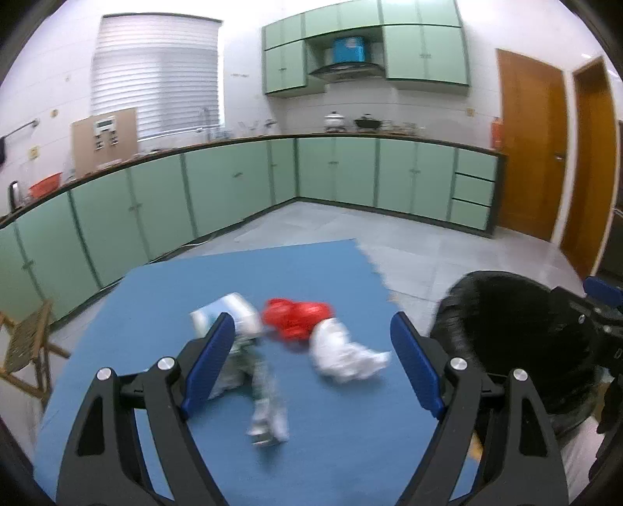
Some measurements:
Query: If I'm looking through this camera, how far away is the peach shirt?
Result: Peach shirt not found
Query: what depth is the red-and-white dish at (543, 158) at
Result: Not in view
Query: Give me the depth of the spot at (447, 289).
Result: 46.4 inches
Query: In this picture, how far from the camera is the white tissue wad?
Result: 8.8 inches
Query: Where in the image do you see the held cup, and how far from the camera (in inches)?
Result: No held cup visible
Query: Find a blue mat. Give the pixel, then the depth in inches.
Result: (312, 273), 16.9 inches
